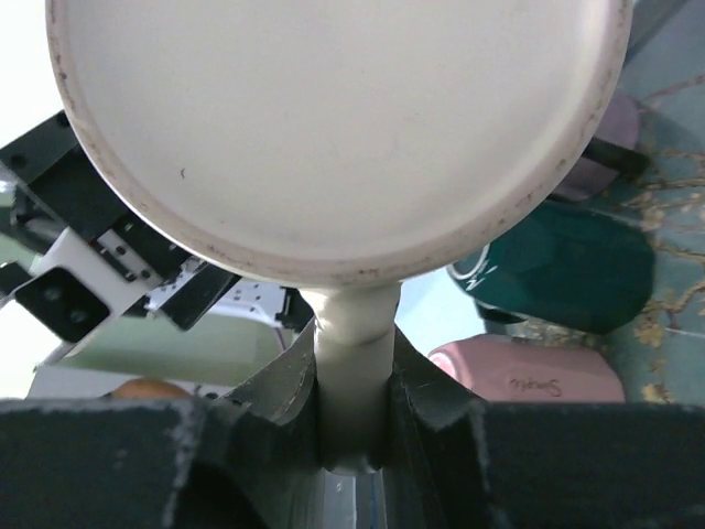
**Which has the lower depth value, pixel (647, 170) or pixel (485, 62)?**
pixel (485, 62)

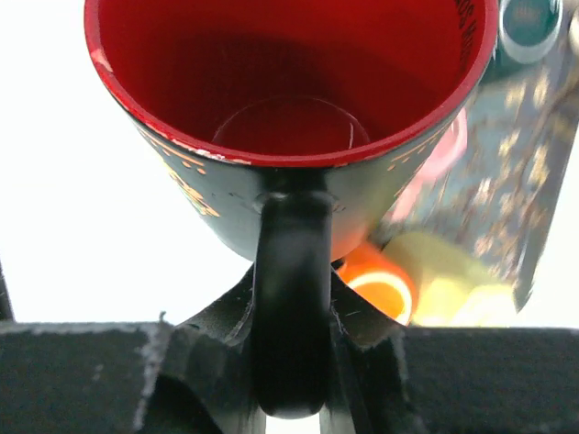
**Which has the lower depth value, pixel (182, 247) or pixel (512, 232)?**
pixel (182, 247)

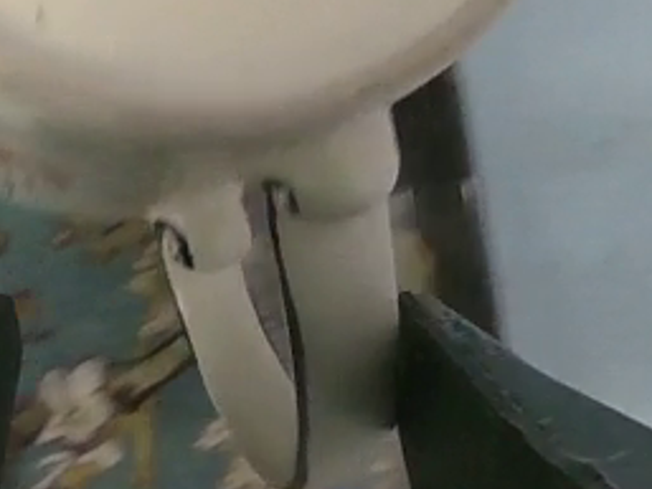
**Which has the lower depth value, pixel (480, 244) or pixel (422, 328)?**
pixel (422, 328)

